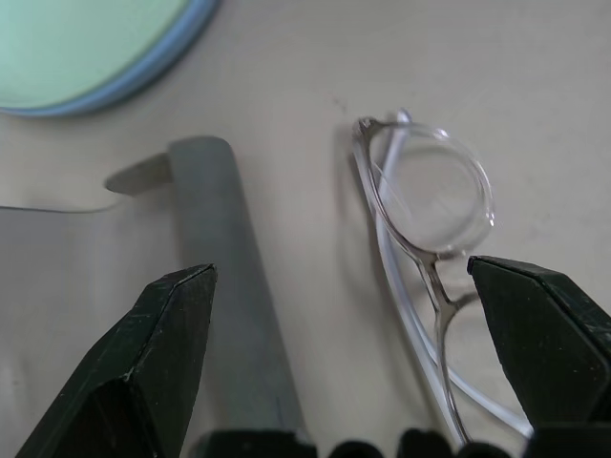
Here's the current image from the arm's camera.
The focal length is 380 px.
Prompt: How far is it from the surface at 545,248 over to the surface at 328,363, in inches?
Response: The Euclidean distance from the surface at 545,248 to the surface at 328,363 measures 3 inches.

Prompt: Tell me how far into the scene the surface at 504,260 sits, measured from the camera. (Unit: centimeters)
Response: Seen from the camera, the surface at 504,260 lies at a depth of 9 centimeters.

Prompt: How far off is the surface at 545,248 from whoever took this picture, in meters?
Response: The surface at 545,248 has a depth from the camera of 0.13 meters.

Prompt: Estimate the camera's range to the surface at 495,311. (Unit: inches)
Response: The camera is separated from the surface at 495,311 by 4 inches.

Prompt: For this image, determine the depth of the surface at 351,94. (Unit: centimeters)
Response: The camera sees the surface at 351,94 at a depth of 15 centimeters.

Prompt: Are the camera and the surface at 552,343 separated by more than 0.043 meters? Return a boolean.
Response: True

